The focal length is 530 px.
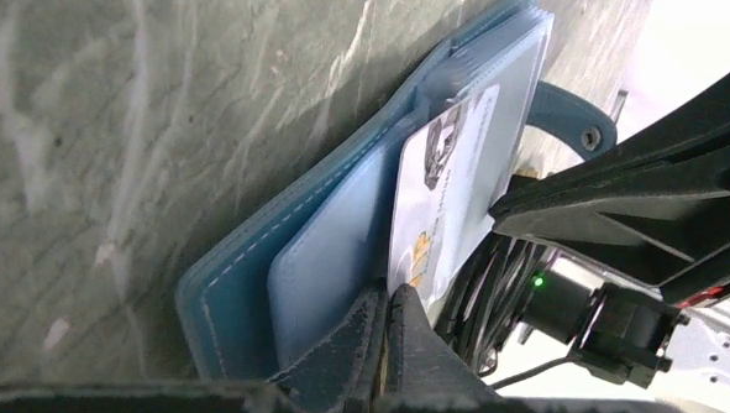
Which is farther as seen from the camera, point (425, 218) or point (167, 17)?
point (425, 218)

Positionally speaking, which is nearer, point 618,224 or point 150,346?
point 150,346

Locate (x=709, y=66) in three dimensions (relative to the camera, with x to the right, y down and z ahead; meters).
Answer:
(0.378, -0.154, 0.554)

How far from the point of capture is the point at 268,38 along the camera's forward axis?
9.1 centimetres

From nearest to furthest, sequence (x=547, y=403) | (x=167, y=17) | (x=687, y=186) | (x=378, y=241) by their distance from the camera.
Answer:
(x=547, y=403) → (x=167, y=17) → (x=378, y=241) → (x=687, y=186)

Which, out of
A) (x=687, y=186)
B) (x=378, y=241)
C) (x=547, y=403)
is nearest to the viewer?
(x=547, y=403)

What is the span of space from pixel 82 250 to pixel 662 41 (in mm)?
643

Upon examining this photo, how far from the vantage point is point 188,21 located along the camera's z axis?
0.077 m

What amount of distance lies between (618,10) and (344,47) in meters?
0.319

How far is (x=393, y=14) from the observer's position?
4.74 inches

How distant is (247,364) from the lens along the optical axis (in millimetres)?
109

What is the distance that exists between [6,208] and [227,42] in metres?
0.038

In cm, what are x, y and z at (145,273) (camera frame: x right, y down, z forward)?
(-3.6, 1.1, 9.1)

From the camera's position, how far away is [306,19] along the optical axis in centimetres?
9.8

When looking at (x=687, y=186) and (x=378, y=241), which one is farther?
(x=687, y=186)

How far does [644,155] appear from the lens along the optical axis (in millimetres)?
183

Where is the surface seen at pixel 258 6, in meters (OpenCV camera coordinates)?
(-0.016, -0.031, 0.087)

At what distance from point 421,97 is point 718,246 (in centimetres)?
13.7

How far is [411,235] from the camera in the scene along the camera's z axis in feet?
0.446

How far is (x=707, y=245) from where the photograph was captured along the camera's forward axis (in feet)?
0.626

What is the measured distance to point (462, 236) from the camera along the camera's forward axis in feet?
0.607
